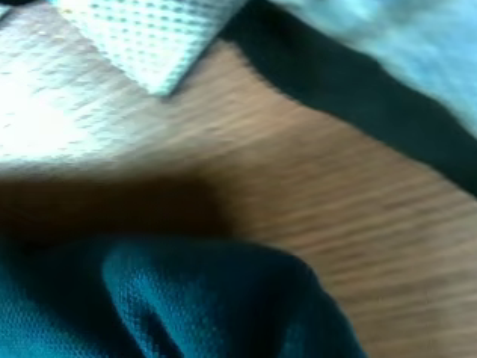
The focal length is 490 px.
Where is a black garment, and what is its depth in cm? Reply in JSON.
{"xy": [326, 76], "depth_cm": 11.0}
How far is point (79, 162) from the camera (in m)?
0.135
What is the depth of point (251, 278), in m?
0.103
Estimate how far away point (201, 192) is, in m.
0.133
